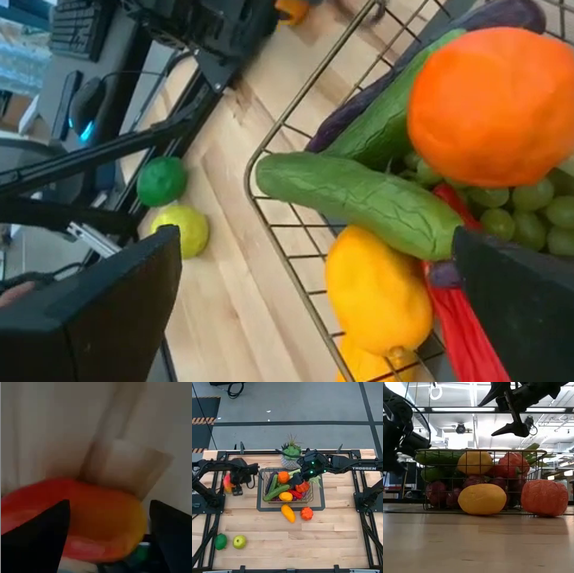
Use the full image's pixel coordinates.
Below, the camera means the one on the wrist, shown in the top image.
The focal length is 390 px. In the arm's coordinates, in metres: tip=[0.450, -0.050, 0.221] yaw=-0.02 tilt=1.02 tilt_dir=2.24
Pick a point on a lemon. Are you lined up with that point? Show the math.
Lemon: pixel (378, 291)
Going straight down, the gripper lands at: (538, 286)
Offset right in the picture: about -0.043 m
Offset up in the picture: about -0.007 m
Picture right, in the arm's axes = (cos(yaw), sin(yaw)) = (cos(-0.02), sin(-0.02)) = (1.000, -0.020)
Picture up, in the arm's axes = (-sin(yaw), cos(yaw)) = (0.020, 1.000)
Move = offset right * picture right + offset up * picture up = -0.043 * (1.000, -0.020) + (-0.007) * (0.020, 1.000) = (-0.043, -0.006) m
Target = tip + move = (0.450, -0.050) + (-0.043, -0.006) = (0.407, -0.056) m
Distance to move = sqrt((-0.043)^2 + (-0.006)^2) = 0.043 m
Lined up (within 0.02 m)? 0.043 >= 0.02, so no
